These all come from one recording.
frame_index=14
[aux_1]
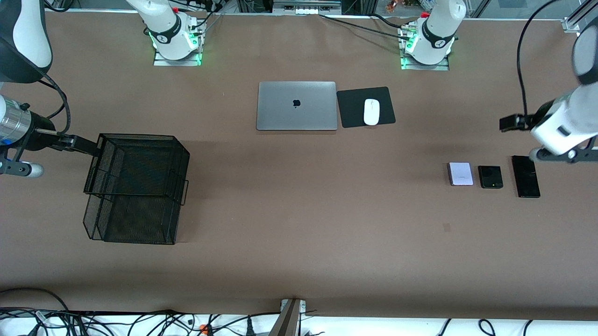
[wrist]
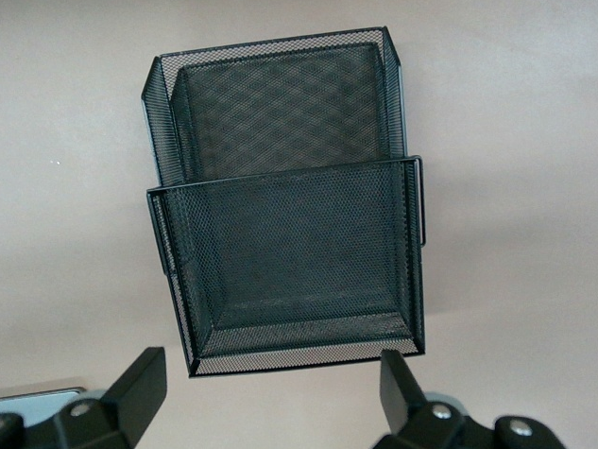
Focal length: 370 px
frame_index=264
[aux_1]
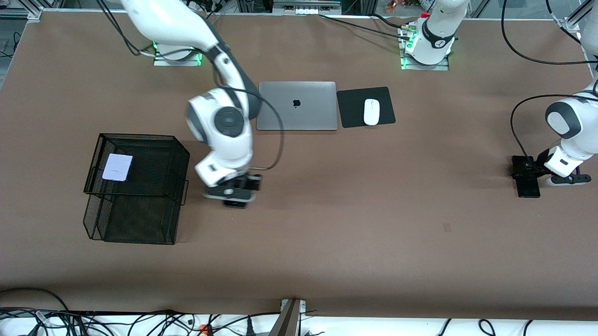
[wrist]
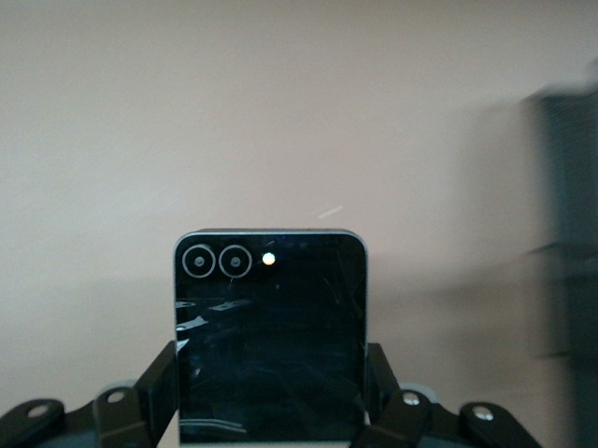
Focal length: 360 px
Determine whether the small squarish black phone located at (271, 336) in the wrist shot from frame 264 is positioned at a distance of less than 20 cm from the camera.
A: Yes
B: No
A
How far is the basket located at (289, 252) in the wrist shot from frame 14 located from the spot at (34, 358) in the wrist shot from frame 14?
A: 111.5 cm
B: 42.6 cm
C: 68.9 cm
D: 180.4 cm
B
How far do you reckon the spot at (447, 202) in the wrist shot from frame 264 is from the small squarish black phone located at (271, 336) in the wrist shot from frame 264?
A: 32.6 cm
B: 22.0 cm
B
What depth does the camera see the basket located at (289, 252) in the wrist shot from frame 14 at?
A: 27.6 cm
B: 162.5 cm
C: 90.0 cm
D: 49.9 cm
D
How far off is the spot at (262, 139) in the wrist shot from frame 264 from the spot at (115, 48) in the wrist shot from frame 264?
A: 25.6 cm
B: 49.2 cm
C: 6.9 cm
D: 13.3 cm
D
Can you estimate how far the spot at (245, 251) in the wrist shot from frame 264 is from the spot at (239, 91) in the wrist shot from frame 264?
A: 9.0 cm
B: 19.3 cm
B
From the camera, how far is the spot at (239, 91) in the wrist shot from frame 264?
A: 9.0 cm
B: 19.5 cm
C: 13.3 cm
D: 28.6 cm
D
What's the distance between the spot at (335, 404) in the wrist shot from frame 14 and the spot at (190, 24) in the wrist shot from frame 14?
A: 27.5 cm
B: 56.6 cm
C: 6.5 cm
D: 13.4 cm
B
